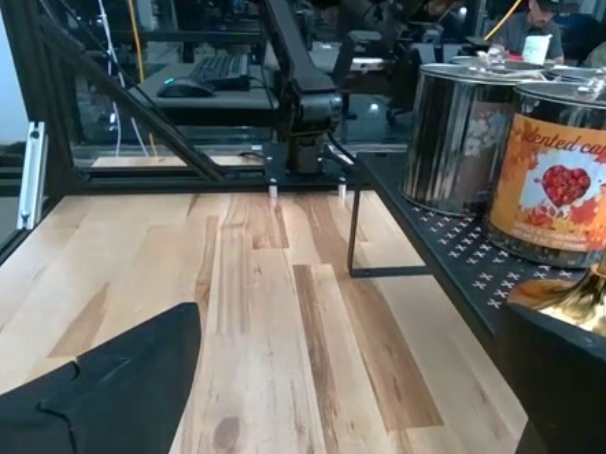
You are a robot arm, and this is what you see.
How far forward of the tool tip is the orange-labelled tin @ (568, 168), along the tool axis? 13.3 centimeters
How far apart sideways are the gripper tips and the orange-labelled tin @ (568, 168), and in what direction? right 12.1 centimeters
